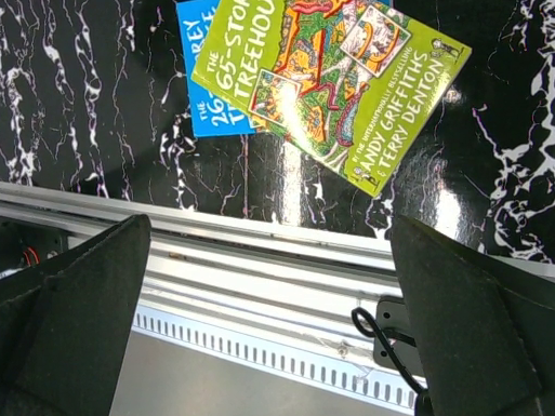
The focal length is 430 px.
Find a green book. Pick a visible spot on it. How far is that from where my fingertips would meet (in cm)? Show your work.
Where the fingertips would meet: pixel (268, 224), depth: about 14.9 cm
Green book: pixel (326, 66), depth: about 33.3 cm
Forward = object depth - fingertip depth = 33.3 - 14.9 = 18.4 cm
Right of the fingertips: about 4.3 cm
Down from the fingertips: about -10.0 cm
Total distance = sqrt(forward^2 + right^2 + down^2) = sqrt(18.4^2 + 4.3^2 + (-10.0)^2) = 21.4 cm
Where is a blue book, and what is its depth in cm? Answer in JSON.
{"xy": [215, 118], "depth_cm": 41.0}
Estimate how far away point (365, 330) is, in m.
0.40
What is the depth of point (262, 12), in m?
0.35
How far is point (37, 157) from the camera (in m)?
0.56
